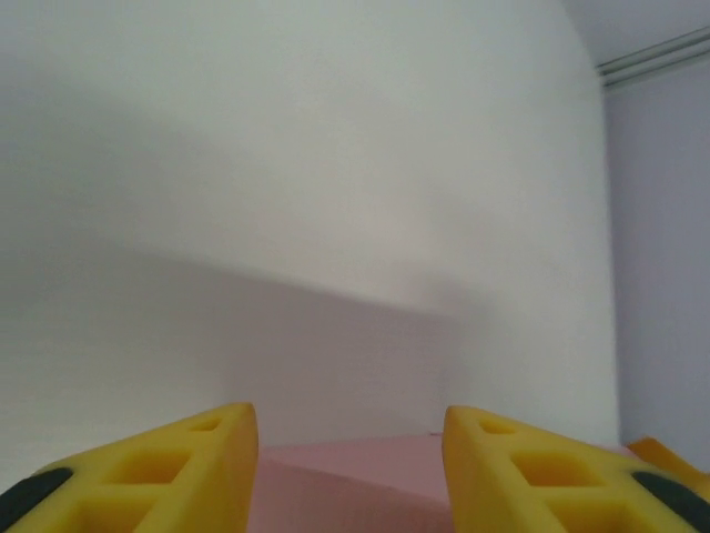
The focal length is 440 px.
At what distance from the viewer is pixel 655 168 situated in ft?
2.093

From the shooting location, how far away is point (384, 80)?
0.250 metres

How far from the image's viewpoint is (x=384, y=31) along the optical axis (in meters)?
0.253

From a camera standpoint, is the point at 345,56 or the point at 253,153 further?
the point at 345,56

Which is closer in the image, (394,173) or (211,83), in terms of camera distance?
(211,83)

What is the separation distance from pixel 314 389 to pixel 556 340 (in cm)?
32.7

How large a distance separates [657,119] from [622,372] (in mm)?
381

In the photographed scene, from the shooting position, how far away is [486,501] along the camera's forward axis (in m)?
0.069

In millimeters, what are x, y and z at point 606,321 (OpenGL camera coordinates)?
(347, -75, -587)

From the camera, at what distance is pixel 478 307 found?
12.42 inches

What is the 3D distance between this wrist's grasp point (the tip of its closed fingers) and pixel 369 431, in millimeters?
136

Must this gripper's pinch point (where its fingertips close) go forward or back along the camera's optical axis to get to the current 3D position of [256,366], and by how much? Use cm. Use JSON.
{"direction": "forward", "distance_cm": 8.0}

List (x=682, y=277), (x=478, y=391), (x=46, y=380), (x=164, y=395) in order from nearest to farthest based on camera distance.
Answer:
1. (x=46, y=380)
2. (x=164, y=395)
3. (x=478, y=391)
4. (x=682, y=277)

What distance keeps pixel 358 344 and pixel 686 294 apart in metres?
0.580

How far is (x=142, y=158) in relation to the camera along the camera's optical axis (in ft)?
0.476

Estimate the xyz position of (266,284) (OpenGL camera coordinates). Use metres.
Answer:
(-0.035, -0.007, -0.179)

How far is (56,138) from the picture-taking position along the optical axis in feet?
0.416

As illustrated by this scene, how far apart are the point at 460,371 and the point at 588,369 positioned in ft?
1.001

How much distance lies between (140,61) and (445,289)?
0.683 feet

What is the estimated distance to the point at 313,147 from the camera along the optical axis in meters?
0.204

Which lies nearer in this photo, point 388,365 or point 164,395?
point 164,395

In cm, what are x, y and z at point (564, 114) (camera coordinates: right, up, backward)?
(25.0, 17.8, -50.8)

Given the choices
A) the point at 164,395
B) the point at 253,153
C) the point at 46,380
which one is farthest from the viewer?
the point at 253,153

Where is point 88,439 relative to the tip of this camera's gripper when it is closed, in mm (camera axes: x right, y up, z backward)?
(-80, -17, -35)

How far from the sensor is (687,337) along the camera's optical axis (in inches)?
22.61

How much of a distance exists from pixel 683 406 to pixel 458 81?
21.12 inches

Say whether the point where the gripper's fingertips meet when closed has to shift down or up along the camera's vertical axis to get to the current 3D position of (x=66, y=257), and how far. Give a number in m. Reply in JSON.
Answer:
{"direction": "up", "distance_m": 0.037}
